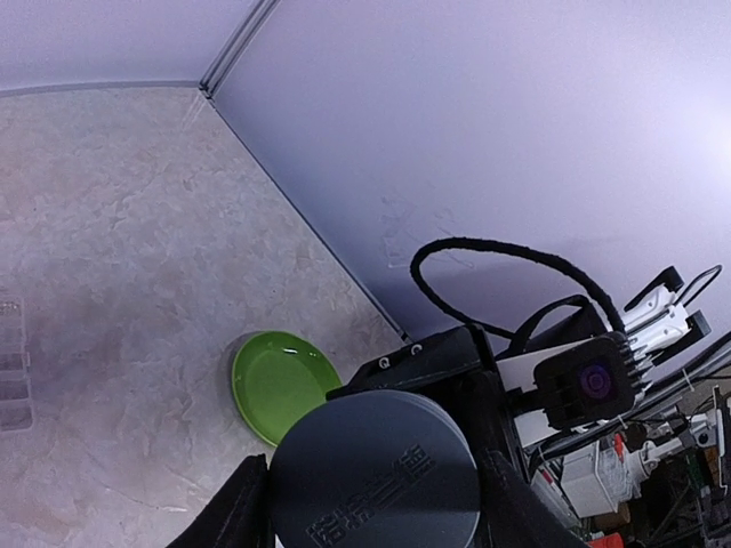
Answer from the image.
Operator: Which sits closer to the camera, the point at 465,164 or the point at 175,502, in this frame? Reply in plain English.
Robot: The nearer one is the point at 175,502.
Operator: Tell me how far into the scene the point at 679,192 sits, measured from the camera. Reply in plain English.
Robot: Looks like 483 millimeters.
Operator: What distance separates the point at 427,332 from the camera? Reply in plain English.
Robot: Somewhere near 748 millimeters.
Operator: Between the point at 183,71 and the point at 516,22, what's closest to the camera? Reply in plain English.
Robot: The point at 516,22 is in front.
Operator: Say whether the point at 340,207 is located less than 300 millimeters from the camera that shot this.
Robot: No
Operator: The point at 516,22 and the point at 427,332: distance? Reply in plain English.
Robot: Looks like 564 millimeters.
